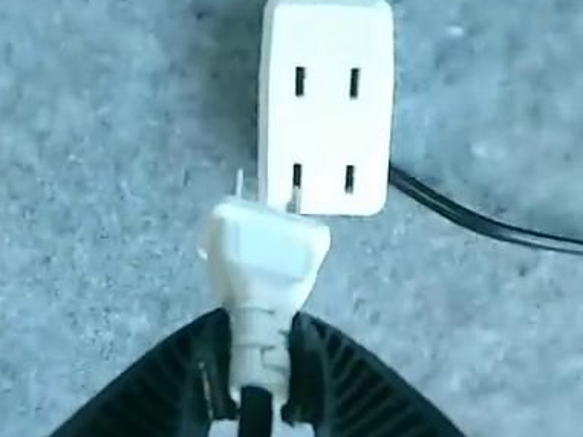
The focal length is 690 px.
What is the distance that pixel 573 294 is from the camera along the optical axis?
19.0 centimetres

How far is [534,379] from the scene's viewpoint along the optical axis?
0.662 feet

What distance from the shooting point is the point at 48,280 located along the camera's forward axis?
0.190m

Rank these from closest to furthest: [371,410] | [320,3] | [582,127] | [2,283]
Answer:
[371,410], [320,3], [582,127], [2,283]

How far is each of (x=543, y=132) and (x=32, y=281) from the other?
140mm

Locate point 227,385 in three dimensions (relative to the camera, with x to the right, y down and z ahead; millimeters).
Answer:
(-11, 28, 115)

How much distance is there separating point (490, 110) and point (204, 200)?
0.076 m

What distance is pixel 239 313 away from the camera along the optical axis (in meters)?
0.119

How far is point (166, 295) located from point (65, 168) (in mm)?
43

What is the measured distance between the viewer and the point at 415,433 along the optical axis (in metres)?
0.095

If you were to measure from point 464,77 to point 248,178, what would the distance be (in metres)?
0.059

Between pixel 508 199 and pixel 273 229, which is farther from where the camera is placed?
pixel 508 199

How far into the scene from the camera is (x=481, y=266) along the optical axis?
0.186m

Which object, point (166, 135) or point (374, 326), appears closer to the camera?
point (166, 135)

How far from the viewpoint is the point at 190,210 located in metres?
0.181

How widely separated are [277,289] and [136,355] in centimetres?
9.4

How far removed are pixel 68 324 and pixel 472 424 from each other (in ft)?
0.399

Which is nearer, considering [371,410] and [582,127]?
[371,410]

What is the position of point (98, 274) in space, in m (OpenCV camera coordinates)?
(-0.052, 0.015, 0.188)

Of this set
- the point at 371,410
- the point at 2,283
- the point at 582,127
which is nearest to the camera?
the point at 371,410

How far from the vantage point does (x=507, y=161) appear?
174 millimetres

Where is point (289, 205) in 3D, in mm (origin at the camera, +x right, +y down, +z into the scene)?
(0, -3, 157)

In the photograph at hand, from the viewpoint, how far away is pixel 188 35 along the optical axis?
0.162 metres
